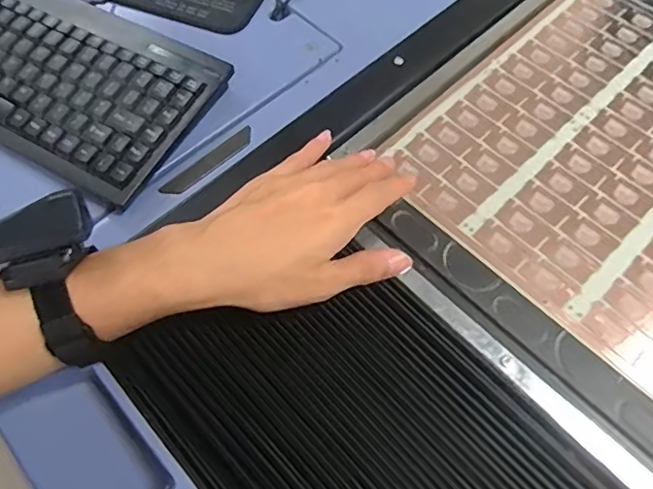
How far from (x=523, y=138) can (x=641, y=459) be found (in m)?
0.23

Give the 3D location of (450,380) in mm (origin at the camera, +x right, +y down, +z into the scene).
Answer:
(76, 84, 362)

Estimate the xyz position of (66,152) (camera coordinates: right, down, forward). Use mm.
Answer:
(-192, -68, 392)

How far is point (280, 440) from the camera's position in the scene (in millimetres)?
362

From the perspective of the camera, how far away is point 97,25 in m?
0.44

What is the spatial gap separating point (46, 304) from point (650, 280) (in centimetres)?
37.9

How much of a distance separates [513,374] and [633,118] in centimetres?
23.3

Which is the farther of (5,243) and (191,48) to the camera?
(191,48)

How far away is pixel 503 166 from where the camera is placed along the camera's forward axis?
0.43m

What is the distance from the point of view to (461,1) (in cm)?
50.7

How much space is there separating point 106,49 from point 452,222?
0.30m

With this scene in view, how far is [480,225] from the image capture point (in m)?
0.40

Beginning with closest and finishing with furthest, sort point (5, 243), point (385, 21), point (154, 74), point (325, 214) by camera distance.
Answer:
point (5, 243) < point (325, 214) < point (154, 74) < point (385, 21)

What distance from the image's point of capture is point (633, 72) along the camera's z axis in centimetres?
47.2

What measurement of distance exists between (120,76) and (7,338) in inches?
8.72

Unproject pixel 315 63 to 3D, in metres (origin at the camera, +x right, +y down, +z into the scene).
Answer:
(-0.010, -0.155, 0.468)

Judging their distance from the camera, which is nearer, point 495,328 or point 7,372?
point 7,372

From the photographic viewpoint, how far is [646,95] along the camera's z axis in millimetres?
461

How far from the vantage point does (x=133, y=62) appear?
42.4cm

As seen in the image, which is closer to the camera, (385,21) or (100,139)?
(100,139)

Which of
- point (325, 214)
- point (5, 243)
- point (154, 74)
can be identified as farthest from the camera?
point (154, 74)

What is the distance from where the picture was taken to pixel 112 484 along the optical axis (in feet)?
1.14

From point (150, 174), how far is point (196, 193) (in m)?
0.04
